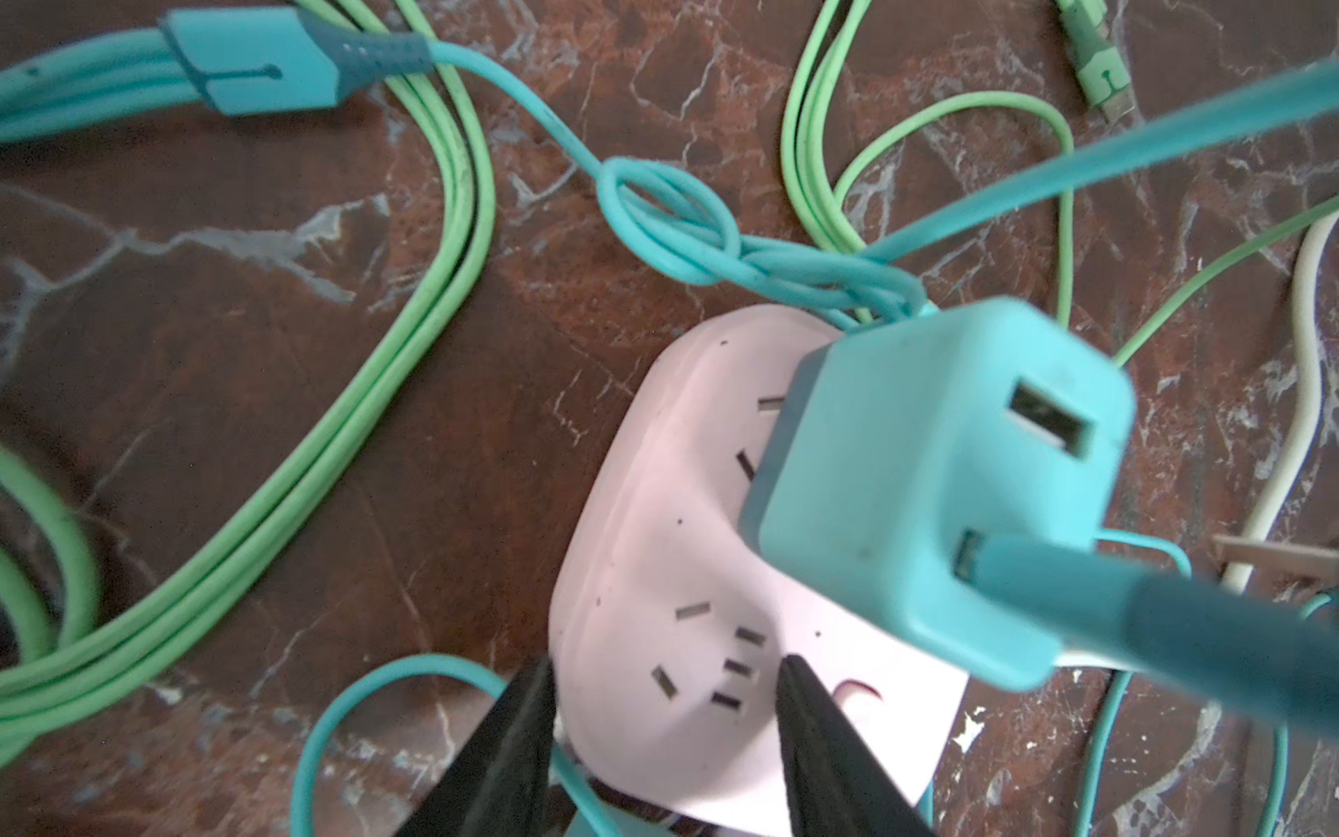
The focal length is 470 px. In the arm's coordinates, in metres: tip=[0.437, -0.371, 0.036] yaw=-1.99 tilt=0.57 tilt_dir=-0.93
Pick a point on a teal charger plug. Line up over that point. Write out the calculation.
Teal charger plug: at (955, 423)
Spot straight below the gripper: (662, 687)
Gap right in the image ~ 0.019 m
Gap up in the image ~ 0.049 m
Image right, in the arm's axes = (cos(yaw), sin(yaw)) = (cos(-1.99), sin(-1.99)) = (-0.407, -0.913)
Image up, in the arm's axes = (-sin(yaw), cos(yaw)) = (0.913, -0.407)
Move = gap right * image right + gap up * image up = 0.019 * (-0.407, -0.913) + 0.049 * (0.913, -0.407) = (0.037, -0.037) m
New position = tip + move = (0.437, -0.371) + (0.037, -0.037) = (0.474, -0.408) m
Length of the move = sqrt(0.037**2 + (-0.037)**2) = 0.052 m
Lined up before moving (within 0.02 m)? 0.052 >= 0.02, so no
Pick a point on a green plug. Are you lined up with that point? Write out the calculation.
Green plug: at (1099, 65)
Spot straight below the gripper: (662, 687)
Gap right in the image ~ 0.161 m
Gap up in the image ~ 0.164 m
Image right, in the arm's axes = (cos(yaw), sin(yaw)) = (cos(-1.99), sin(-1.99)) = (-0.407, -0.913)
Image up, in the arm's axes = (-sin(yaw), cos(yaw)) = (0.913, -0.407)
Move = gap right * image right + gap up * image up = 0.161 * (-0.407, -0.913) + 0.164 * (0.913, -0.407) = (0.084, -0.214) m
New position = tip + move = (0.437, -0.371) + (0.084, -0.214) = (0.521, -0.585) m
Length of the move = sqrt(0.084**2 + (-0.214)**2) = 0.230 m
Lined up (within 0.02 m)? 0.230 >= 0.02, so no
